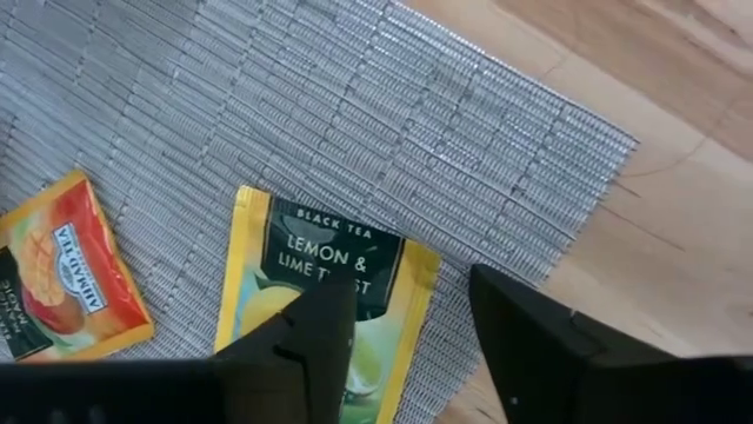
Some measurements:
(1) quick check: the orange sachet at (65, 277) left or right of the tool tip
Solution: Easy: left.
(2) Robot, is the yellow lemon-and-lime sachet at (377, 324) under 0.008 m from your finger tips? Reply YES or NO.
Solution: NO.
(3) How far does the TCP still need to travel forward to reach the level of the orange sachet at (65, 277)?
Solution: I'd say 3 cm.
